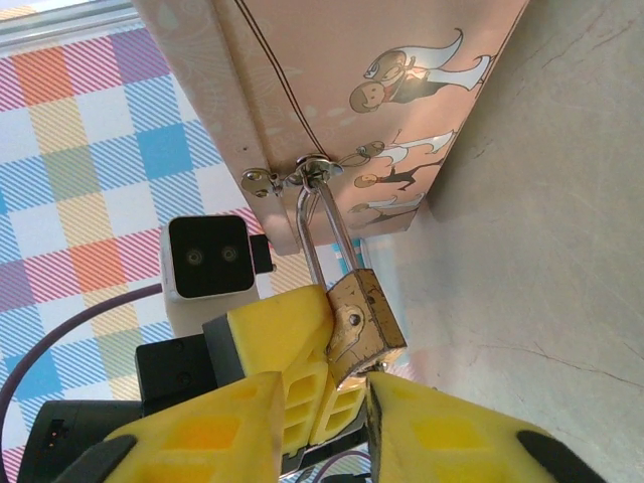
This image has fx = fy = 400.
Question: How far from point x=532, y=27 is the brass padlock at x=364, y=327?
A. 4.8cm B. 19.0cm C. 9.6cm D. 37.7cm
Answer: C

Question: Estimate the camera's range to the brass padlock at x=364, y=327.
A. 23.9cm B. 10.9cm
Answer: B

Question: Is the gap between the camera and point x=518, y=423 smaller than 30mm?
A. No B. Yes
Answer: A

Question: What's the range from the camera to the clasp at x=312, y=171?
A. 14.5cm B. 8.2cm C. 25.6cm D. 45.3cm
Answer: A

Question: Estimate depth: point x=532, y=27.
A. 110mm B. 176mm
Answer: A

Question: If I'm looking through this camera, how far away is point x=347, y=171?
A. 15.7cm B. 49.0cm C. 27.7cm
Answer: A

